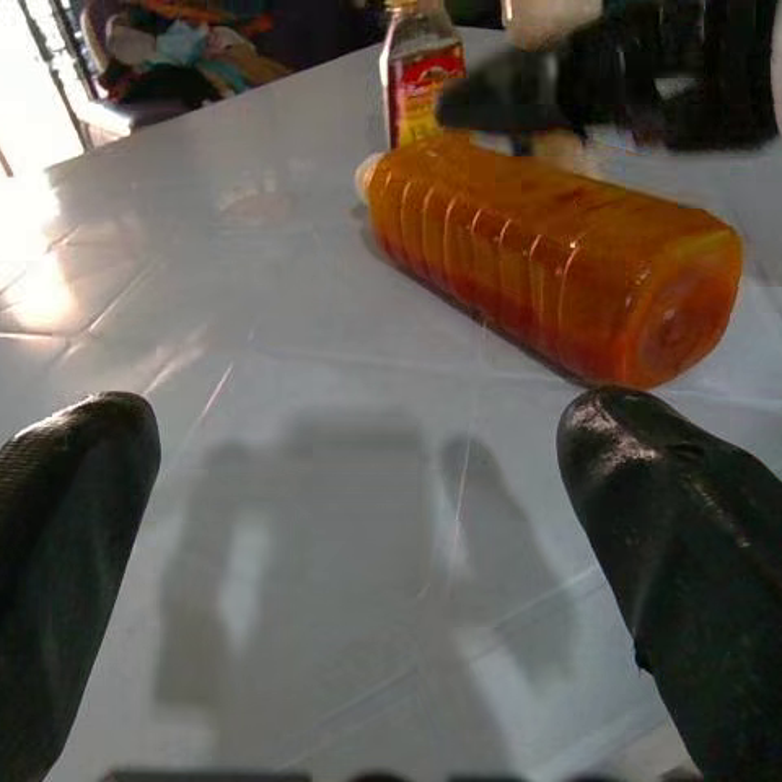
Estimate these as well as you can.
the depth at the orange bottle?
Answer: About 23.2 cm.
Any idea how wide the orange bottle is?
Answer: 7.0 cm wide.
